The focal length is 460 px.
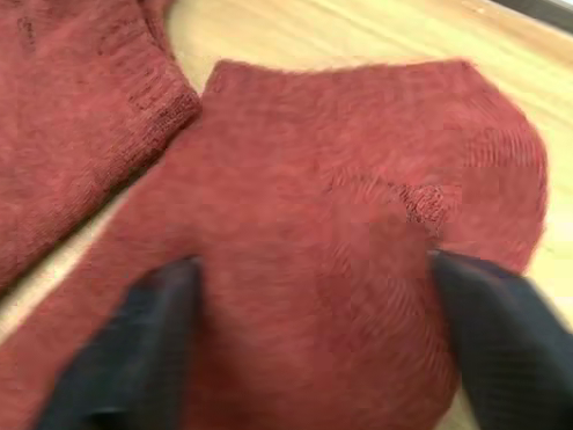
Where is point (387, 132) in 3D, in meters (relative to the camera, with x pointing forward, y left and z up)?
(0.118, -0.026, 0.021)

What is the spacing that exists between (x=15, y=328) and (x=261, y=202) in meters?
0.067

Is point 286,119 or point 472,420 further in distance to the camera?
point 286,119

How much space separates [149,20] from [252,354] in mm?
102

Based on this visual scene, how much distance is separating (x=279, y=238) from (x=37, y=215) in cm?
6.3

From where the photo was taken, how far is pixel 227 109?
12.5 centimetres

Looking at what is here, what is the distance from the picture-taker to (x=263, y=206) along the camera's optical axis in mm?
112

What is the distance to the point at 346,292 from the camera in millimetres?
99

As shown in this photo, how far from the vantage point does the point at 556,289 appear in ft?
0.364

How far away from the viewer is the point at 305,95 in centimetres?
12.5

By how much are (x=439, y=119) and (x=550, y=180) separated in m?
0.035

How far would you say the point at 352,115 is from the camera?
12.1cm

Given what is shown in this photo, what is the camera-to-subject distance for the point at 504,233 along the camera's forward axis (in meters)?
0.110

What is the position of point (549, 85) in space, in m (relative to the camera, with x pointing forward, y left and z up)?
(0.134, -0.078, 0.039)

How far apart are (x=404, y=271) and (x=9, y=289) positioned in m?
0.098

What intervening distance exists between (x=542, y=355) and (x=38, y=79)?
0.138 m

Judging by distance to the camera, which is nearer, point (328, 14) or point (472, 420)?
point (472, 420)

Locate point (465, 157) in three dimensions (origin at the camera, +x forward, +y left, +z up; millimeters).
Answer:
(115, -46, 15)

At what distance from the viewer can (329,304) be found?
0.098m

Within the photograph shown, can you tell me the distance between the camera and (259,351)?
0.317 feet
